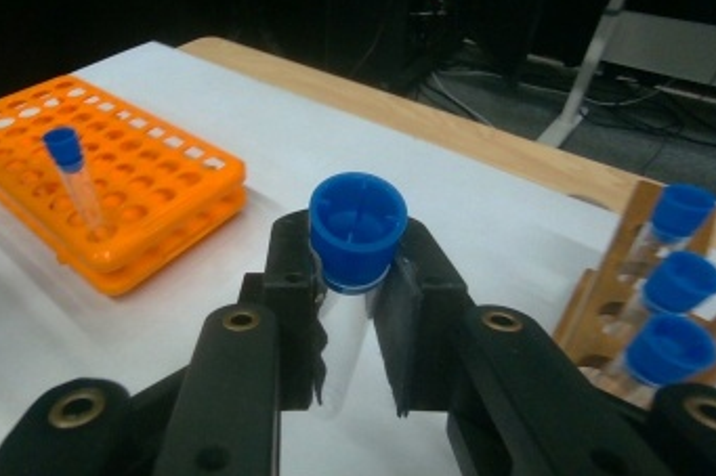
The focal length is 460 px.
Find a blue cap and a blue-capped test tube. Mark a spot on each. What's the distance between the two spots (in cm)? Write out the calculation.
Blue cap: pixel (358, 204), depth ≈ 9.3 cm
Blue-capped test tube: pixel (59, 139), depth ≈ 22.3 cm
Difference across the image ≈ 13.5 cm
Depth difference = 22.3 − 9.3 = 13.0 cm
Straight-line distance = √(difference across the image² + depth difference²) = √(13.5² + 13.0²) = 18.7 cm
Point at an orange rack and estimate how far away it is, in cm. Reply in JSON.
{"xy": [169, 179], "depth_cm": 30.9}
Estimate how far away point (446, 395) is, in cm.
8.1
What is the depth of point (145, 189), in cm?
30.2
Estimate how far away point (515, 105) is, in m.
1.72
